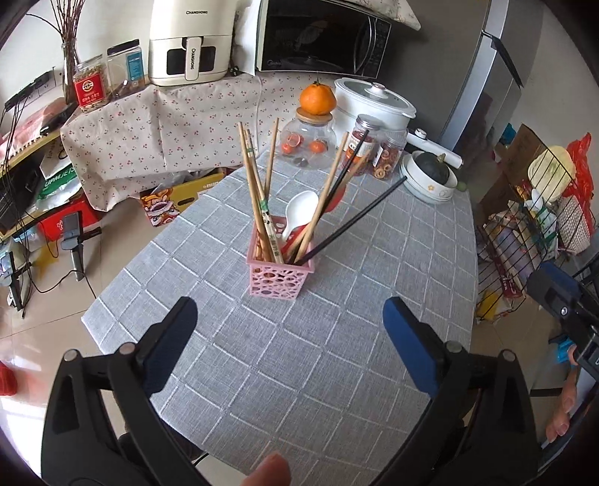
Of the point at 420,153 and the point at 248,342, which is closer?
the point at 248,342

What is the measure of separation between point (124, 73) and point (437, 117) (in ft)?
3.348

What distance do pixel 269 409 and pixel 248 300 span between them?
0.526 feet

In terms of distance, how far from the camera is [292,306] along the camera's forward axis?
328 millimetres

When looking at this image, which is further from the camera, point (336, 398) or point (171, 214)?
point (171, 214)

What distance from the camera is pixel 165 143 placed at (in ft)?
1.767

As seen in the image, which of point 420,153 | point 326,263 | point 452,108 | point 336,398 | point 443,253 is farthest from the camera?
point 452,108

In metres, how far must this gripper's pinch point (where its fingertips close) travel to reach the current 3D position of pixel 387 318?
0.057

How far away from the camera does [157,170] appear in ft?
1.860

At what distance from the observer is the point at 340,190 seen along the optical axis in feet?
0.851

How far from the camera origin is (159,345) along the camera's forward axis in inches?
2.73

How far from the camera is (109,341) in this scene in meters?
0.240

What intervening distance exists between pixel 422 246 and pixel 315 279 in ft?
0.845

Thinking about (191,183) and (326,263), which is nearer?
(326,263)

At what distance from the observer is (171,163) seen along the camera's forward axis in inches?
22.82

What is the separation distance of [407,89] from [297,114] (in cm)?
60.7

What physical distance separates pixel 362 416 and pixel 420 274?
281mm

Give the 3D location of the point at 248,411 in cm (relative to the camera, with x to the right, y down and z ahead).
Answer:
(-5.2, 22.5, 22.7)

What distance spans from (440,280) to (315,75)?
0.675 metres

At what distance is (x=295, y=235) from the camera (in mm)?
298

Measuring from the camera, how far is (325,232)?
0.419m

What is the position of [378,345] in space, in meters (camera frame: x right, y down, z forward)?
(0.135, 0.167, 0.301)

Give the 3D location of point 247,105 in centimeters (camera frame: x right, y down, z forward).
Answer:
(-12.3, -38.2, 59.2)

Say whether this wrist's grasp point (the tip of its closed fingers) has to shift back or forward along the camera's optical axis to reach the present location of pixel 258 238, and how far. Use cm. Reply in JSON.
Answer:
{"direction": "forward", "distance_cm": 15.5}

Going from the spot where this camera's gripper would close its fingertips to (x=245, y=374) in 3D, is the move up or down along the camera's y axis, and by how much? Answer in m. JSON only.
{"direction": "down", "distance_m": 0.148}

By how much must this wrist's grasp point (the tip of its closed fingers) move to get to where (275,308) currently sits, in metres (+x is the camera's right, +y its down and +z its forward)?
(-0.019, 0.072, 0.192)

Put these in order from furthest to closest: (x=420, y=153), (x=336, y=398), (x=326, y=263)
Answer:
1. (x=420, y=153)
2. (x=326, y=263)
3. (x=336, y=398)
